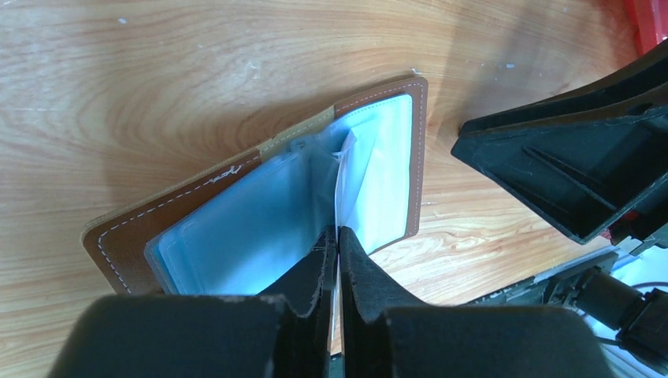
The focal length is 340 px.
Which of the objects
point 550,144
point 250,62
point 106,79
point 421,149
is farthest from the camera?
point 421,149

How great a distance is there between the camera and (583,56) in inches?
9.88

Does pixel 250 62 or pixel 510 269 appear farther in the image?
pixel 510 269

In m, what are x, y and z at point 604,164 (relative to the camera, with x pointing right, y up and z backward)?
(0.123, 0.013, -0.157)

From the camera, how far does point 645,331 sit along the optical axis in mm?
398

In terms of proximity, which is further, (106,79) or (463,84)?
(463,84)

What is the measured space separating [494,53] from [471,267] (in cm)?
18.3

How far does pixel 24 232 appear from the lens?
0.377 feet

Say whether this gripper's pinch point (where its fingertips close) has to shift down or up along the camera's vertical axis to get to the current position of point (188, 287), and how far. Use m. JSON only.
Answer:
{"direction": "down", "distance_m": 0.020}

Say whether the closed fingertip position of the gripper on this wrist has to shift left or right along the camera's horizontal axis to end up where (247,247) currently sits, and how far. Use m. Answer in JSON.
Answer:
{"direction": "left", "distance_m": 0.038}

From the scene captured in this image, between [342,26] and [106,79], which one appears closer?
[106,79]

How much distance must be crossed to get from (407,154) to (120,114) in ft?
0.427

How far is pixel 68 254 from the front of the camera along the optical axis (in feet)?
0.409

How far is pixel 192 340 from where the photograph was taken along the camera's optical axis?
0.100 ft

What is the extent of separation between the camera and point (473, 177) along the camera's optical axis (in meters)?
0.243

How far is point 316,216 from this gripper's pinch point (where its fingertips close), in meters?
0.014

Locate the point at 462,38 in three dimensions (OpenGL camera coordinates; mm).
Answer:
(66, 82, -182)

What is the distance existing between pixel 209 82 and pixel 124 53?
27 mm

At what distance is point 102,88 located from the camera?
0.109m

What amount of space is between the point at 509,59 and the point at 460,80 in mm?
42

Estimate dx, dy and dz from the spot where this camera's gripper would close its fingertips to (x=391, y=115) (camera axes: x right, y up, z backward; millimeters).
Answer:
(27, 55, -17)

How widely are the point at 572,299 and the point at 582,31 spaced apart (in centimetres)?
37.9

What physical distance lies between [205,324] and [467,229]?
265mm

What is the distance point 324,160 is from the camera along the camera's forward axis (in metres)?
0.146

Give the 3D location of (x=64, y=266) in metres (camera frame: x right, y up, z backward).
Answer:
(-0.103, -0.028, -0.126)

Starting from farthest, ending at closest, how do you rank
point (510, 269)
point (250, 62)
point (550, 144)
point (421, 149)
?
point (510, 269), point (421, 149), point (550, 144), point (250, 62)

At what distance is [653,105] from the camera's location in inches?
5.22
